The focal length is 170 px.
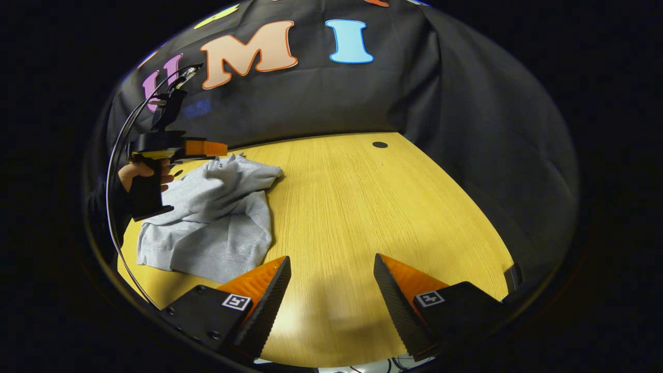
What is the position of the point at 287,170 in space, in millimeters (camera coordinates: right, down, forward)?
(-128, -67, 465)

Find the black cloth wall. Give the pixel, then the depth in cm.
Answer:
(466, 129), 53.5 cm

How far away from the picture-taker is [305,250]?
254 millimetres

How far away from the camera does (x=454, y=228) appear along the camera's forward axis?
25.6cm

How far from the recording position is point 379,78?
512 millimetres

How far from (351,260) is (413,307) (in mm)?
183

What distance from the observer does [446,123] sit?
2.072 ft

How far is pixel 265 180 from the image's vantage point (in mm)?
375

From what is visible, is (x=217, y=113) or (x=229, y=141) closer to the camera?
(x=217, y=113)

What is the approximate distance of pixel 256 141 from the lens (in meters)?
0.626

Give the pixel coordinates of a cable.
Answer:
(109, 173)

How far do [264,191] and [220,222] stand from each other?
5.45 inches

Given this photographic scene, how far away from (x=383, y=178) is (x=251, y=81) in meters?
0.612

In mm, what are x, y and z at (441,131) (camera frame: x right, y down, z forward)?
(574, -350, 684)

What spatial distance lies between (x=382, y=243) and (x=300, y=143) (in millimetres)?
525

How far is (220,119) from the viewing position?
51.3 centimetres

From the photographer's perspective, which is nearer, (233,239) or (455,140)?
(233,239)

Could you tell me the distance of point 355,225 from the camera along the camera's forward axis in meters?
0.294
